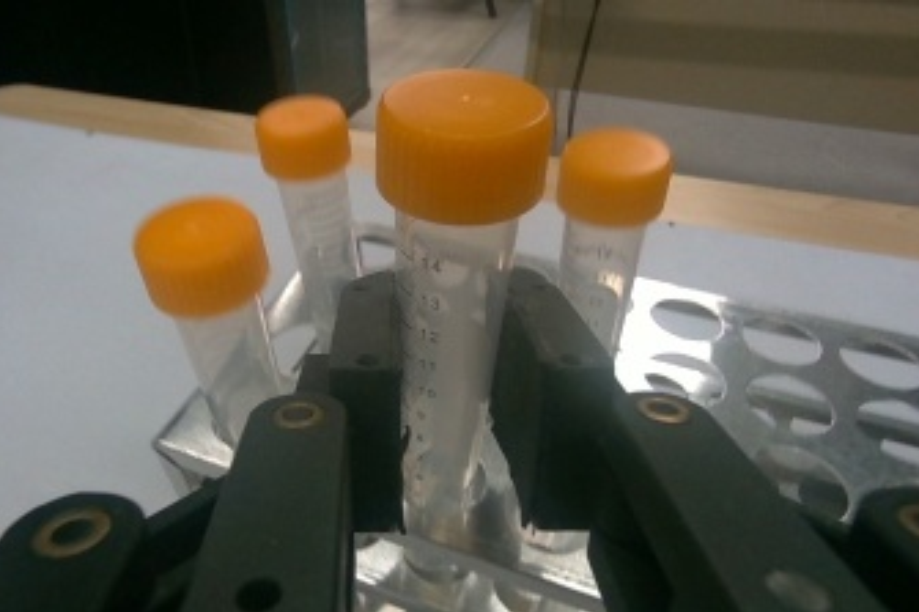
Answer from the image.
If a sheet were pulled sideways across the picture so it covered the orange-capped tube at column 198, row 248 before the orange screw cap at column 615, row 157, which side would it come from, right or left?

left

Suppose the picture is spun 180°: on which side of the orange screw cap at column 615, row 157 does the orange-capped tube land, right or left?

right

